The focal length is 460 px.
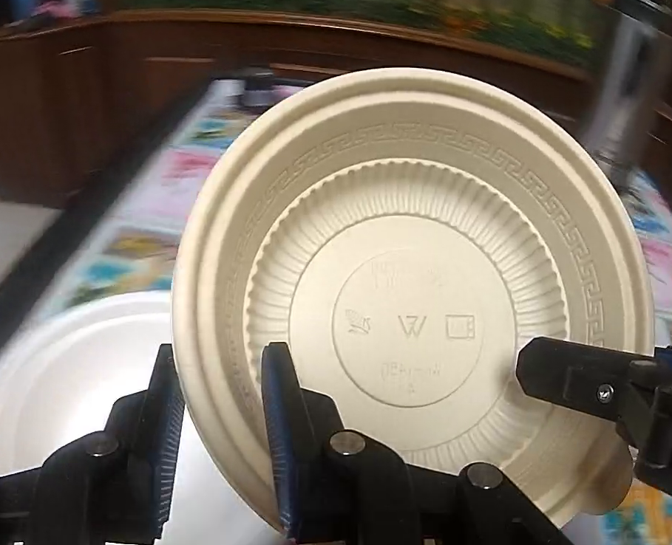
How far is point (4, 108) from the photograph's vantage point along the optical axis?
1224 millimetres

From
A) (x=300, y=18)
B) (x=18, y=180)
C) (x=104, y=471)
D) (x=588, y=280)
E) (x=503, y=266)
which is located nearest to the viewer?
(x=104, y=471)

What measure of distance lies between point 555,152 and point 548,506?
11.4cm

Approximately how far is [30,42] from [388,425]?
1.53 metres

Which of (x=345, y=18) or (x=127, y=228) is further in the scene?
(x=345, y=18)

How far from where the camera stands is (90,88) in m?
1.29

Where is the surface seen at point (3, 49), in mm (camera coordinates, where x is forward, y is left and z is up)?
(1067, 1055, 743)

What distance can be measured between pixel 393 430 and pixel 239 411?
63 mm

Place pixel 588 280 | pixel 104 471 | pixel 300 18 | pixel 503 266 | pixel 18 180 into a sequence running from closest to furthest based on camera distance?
pixel 104 471, pixel 588 280, pixel 503 266, pixel 300 18, pixel 18 180

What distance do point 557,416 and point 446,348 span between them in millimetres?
49

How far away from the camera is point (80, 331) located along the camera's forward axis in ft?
0.65

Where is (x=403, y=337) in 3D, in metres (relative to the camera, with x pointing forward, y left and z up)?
(0.155, -0.024, -0.022)

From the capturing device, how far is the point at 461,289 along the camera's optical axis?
16.4 centimetres

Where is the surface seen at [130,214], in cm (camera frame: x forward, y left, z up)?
(40.8, 19.8, 5.6)

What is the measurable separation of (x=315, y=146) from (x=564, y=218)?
9.5 cm

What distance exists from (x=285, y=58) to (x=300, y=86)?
27.03 inches

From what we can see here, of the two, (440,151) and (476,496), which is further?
(440,151)

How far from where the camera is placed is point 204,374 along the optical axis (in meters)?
0.10

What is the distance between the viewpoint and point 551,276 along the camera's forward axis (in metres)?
0.16

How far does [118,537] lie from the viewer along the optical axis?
6.5cm

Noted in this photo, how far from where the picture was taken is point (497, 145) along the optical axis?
0.15 meters

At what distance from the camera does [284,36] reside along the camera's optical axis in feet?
4.03

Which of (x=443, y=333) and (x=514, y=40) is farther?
(x=514, y=40)
